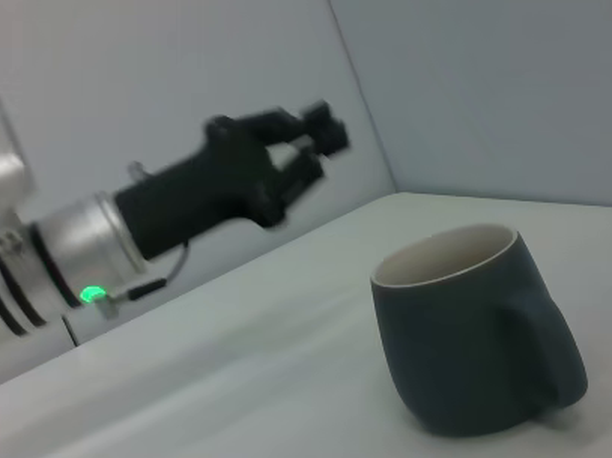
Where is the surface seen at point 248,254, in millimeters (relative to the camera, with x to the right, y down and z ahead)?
(-58, 26, 924)

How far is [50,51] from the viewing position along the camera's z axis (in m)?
0.823

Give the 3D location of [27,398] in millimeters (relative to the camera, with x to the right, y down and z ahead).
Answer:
(-229, 141, 759)

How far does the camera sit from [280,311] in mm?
748

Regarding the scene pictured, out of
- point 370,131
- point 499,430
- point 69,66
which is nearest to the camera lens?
point 499,430

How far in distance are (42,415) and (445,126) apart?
0.430m

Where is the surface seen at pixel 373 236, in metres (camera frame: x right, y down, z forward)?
(0.064, 0.007, 0.857)

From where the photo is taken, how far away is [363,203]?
0.971 meters

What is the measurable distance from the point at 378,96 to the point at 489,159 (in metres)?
0.156

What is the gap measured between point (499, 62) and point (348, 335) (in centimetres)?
26.1

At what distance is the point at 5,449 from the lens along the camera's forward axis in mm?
668

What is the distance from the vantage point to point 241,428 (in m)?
0.565

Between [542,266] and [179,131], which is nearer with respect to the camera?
[542,266]

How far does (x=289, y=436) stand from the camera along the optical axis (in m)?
0.534

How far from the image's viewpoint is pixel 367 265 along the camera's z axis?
0.786 m

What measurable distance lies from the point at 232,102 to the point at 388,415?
46.3 cm

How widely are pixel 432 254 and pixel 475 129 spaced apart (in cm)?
31.9

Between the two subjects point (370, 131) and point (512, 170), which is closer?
point (512, 170)

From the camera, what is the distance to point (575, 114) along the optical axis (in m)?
0.692

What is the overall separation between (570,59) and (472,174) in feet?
0.631

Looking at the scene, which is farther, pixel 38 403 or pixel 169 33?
pixel 169 33

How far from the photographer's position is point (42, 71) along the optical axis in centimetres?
82.2

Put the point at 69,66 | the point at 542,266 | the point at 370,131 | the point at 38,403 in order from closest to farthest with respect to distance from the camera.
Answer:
the point at 542,266
the point at 38,403
the point at 69,66
the point at 370,131
